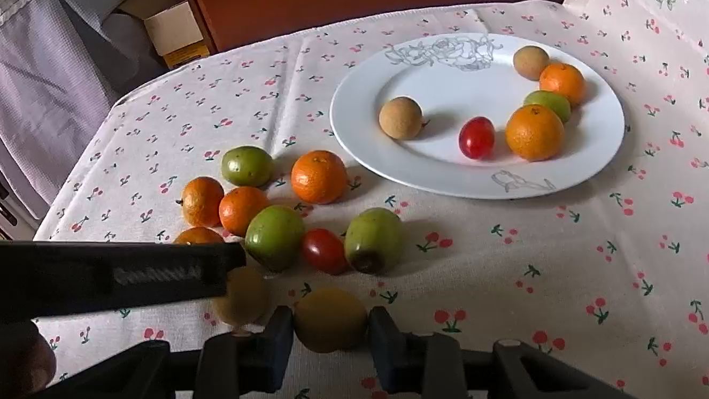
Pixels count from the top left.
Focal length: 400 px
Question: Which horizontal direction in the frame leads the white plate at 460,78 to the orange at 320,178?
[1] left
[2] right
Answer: [1] left

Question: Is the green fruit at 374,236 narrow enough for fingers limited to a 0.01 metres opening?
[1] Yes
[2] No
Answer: [2] No

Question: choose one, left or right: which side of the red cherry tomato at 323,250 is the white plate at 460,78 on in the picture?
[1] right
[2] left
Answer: [1] right

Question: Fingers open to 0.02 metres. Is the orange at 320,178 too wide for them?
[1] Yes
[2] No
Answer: [1] Yes

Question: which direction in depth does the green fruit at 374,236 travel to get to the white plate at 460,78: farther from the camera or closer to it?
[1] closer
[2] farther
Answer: [2] farther

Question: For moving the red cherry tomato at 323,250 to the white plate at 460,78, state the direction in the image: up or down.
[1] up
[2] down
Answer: [1] up

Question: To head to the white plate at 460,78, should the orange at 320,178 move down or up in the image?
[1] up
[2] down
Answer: [1] up

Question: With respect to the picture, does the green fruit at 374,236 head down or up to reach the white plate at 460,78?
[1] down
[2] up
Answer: [2] up

